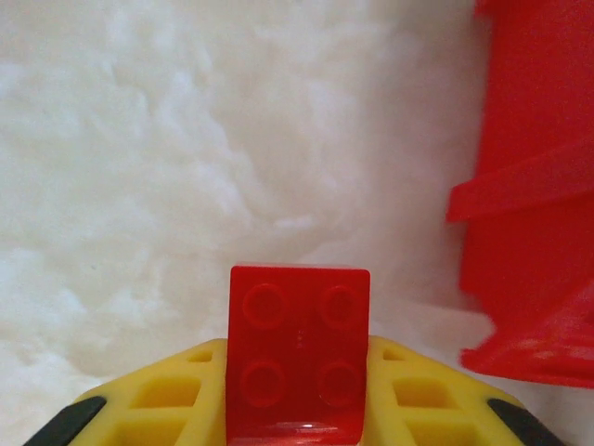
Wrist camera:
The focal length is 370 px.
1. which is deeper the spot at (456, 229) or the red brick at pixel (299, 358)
the spot at (456, 229)
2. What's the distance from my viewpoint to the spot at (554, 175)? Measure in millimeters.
89 mm
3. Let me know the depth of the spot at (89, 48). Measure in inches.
5.4 in
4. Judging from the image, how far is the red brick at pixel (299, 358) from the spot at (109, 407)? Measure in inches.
1.4 in
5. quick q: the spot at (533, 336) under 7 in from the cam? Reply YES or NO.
YES
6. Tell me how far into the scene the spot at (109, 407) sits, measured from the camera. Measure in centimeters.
6.1 cm
